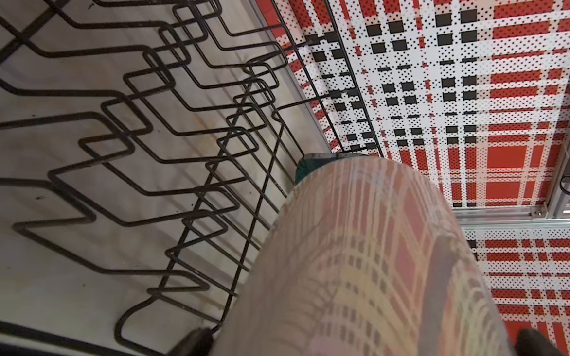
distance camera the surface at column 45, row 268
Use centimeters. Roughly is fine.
Its depth is about 23 cm.
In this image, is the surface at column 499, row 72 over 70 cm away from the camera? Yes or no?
No.
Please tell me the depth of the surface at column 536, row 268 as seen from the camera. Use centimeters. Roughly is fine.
63 cm from the camera.
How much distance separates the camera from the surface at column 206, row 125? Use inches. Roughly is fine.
14 in or so.
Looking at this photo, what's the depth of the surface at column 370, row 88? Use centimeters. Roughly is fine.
The surface at column 370, row 88 sits about 56 cm away.
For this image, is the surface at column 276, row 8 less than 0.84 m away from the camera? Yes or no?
Yes.
